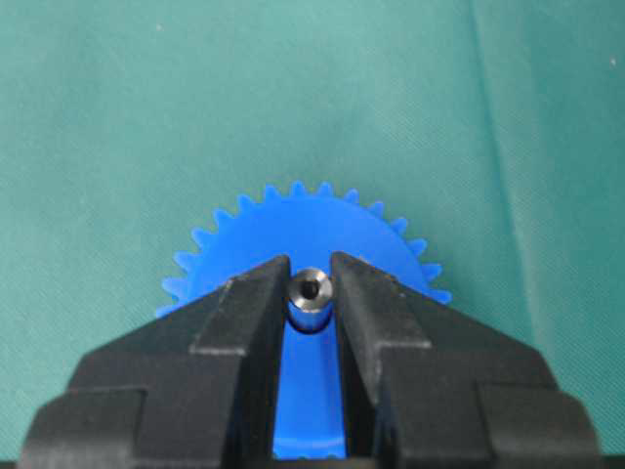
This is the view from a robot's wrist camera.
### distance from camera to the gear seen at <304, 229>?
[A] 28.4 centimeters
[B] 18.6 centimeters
B

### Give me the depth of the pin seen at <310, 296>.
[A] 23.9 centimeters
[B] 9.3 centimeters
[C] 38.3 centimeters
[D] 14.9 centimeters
D

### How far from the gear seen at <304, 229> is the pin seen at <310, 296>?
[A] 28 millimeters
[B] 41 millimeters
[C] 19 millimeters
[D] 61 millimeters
B

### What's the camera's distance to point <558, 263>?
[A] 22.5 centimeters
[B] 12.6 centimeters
A

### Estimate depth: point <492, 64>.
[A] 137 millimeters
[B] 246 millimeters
B

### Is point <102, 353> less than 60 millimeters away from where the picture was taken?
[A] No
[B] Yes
A

